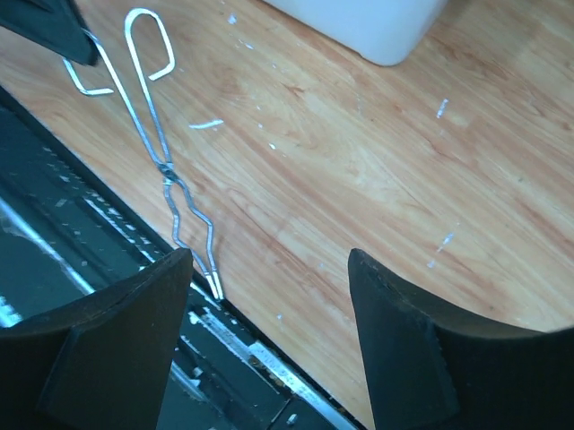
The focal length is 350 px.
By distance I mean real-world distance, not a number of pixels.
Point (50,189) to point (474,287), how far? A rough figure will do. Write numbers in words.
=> forty-one centimetres
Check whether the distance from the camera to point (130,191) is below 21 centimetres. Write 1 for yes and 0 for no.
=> 0
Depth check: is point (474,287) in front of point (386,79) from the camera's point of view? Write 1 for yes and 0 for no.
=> 1
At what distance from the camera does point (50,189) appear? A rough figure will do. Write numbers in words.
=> thirty-three centimetres
